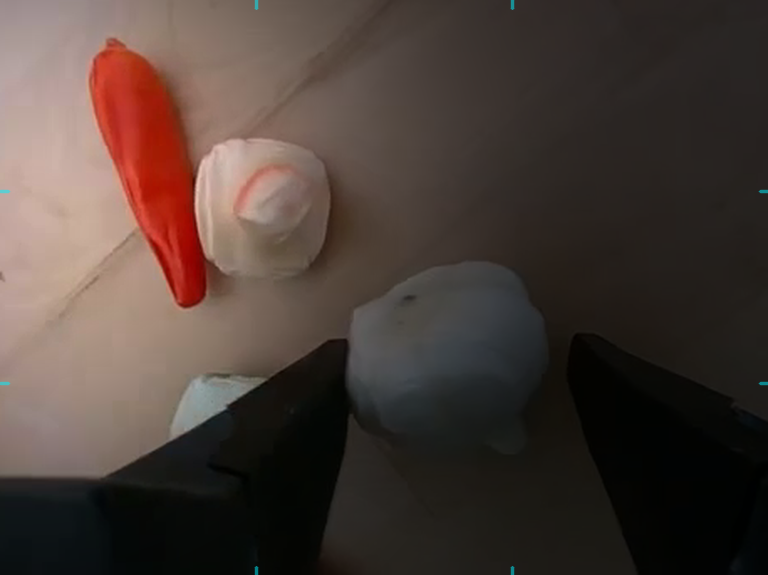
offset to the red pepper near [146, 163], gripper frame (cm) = 7 to the left, 4 up, 2 forward
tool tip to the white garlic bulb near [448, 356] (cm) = 2
